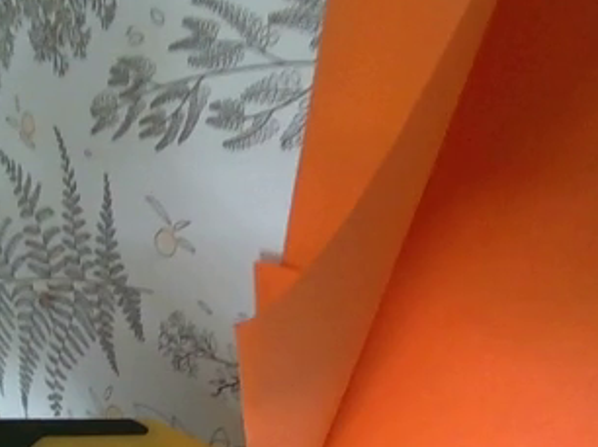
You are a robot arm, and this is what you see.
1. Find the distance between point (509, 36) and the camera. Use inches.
5.5 in
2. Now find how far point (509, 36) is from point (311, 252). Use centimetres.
6.0 cm
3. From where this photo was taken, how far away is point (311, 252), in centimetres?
17.2 cm
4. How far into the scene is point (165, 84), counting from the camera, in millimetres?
198 mm
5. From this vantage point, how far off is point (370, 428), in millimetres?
165 mm
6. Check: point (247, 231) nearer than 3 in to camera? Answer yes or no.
no
